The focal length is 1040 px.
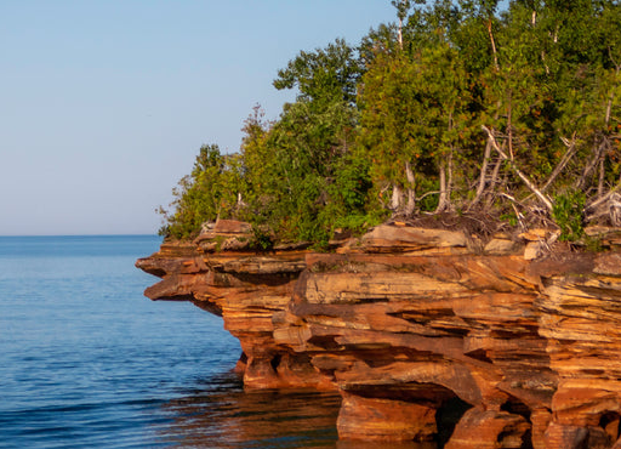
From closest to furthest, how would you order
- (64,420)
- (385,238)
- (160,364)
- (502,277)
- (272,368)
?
(502,277) < (385,238) < (64,420) < (272,368) < (160,364)

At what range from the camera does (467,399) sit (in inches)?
1320

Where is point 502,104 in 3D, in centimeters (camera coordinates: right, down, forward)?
(706, -441, 3886)

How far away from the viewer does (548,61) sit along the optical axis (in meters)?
48.4

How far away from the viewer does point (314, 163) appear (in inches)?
2106

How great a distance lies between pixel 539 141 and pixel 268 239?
14497 millimetres

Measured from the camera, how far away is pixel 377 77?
41.9 metres

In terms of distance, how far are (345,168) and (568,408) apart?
870 inches

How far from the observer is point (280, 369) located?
166ft

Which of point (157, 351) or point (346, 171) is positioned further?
point (157, 351)

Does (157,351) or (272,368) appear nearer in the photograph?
(272,368)

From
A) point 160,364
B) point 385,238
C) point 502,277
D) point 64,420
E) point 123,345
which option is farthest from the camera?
point 123,345

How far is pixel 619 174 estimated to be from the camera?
3569 cm

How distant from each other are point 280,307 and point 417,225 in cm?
1083

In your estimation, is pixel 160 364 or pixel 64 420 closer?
pixel 64 420

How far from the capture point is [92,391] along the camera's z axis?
50.9m

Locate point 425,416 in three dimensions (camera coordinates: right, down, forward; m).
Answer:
(3.93, 6.63, 36.26)

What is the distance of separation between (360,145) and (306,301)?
44.6ft

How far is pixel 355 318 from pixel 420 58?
14981mm

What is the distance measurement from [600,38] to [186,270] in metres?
22.6

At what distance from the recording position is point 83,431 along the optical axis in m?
40.2

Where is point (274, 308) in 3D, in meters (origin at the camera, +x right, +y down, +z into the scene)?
(-1.64, 3.82, 47.13)

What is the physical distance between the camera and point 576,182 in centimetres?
3557
